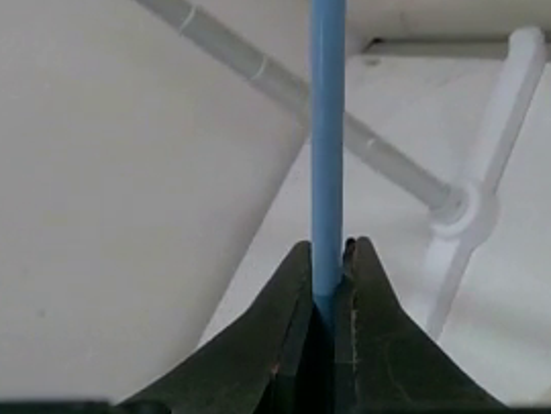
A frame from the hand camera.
How do the surface at <282, 72> and the surface at <154, 41> compare, which is closer to the camera? the surface at <282, 72>
Which one's nearer, the surface at <125, 311> or the surface at <207, 31>? the surface at <207, 31>
What depth would a depth sensor at the camera report for the surface at <76, 290>? roughly 91.5cm
For this image, determine the depth of the surface at <366, 37>. roughly 100.2cm
How far off is the surface at <221, 156> from whoever took this picture? roughly 96.4cm
Q: distance between the surface at <76, 290> and the surface at <154, 41>? roughly 28.5cm
Can you measure the surface at <125, 311> to the surface at <366, 37>? roughly 43.7cm
